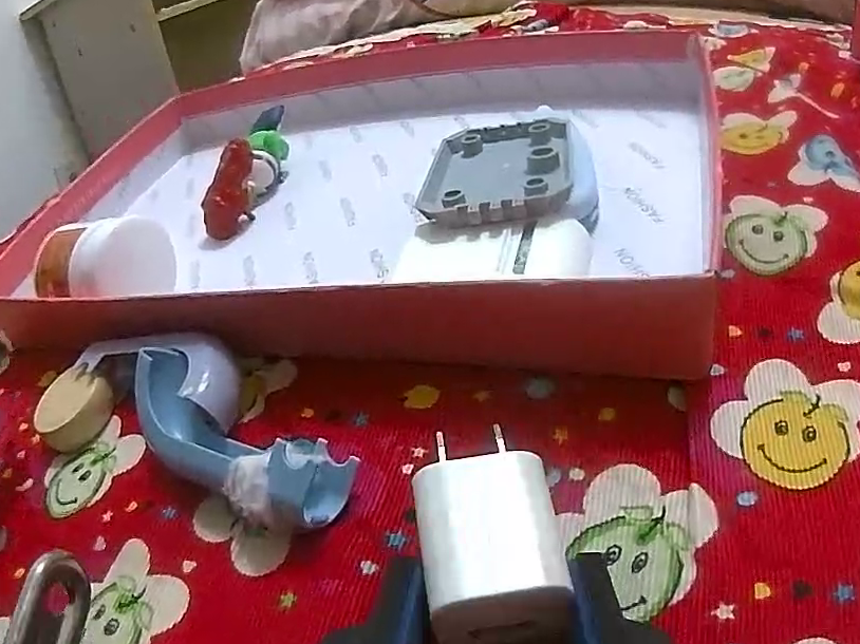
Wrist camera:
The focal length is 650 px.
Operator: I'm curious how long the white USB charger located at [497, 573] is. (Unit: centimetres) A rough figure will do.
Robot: 3 centimeters or so.
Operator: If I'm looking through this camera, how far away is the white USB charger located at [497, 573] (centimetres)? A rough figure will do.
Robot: 10 centimeters from the camera.
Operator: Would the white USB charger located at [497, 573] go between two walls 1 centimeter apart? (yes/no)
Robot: No
